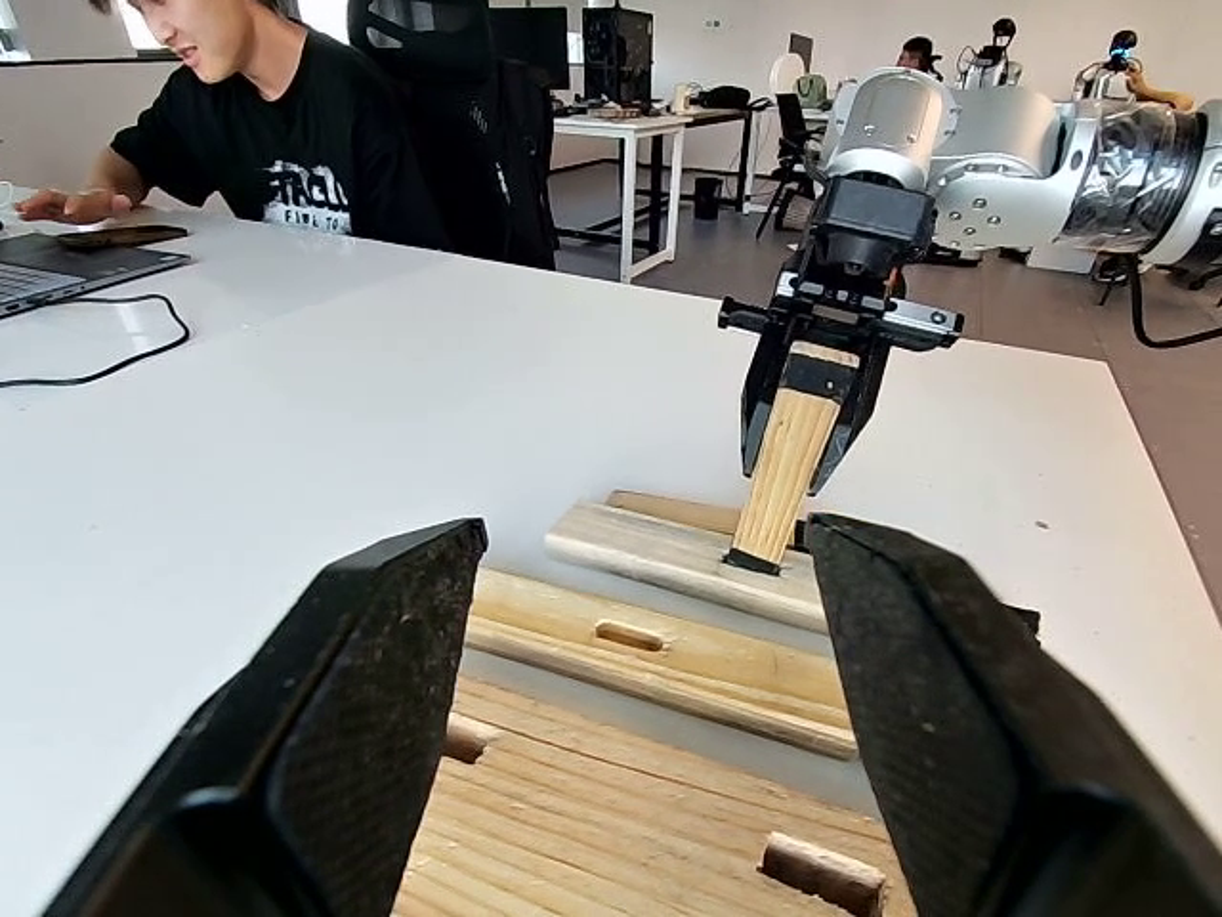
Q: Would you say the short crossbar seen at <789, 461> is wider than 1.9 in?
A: no
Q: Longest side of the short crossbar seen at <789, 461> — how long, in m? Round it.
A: approx. 0.10 m
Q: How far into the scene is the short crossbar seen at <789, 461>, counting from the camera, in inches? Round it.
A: approx. 10 in
